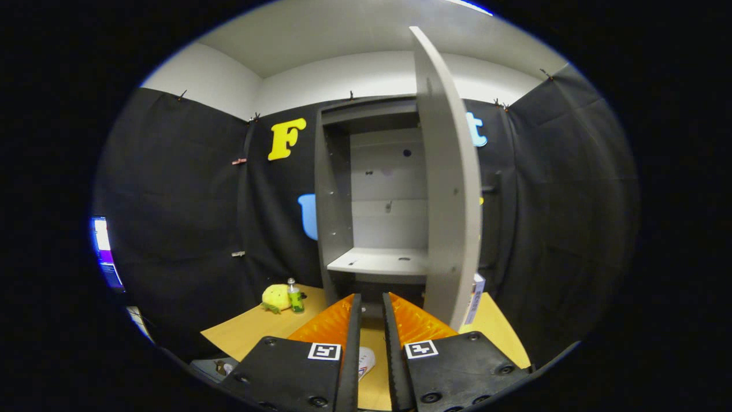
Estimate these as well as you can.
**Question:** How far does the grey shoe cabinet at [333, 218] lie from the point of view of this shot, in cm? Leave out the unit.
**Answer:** 62.2

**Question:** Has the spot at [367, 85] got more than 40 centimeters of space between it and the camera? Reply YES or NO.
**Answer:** YES

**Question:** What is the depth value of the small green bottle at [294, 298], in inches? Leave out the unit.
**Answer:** 25.5

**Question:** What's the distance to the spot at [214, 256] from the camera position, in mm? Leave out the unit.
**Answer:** 758

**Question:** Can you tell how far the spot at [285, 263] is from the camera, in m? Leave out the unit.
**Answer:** 0.997

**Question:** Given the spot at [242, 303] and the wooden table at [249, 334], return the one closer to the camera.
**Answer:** wooden table at [249, 334]

